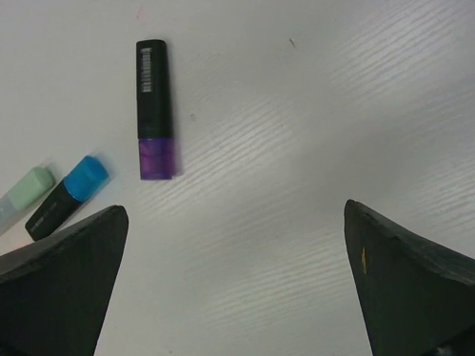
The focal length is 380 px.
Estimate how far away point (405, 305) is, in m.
0.092
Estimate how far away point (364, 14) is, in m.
0.237
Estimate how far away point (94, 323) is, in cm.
11.7
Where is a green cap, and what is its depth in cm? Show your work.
Pixel: (39, 180)
Edge pixels: (22, 178), (39, 197)
Apparent size = sqrt((39 - 22)^2 + (197 - 178)^2) = 25 px
Actual size: about 2.3 cm
Depth = focal length * actual size / apparent size = 380 * 2.3 / 25 = 35.0 cm
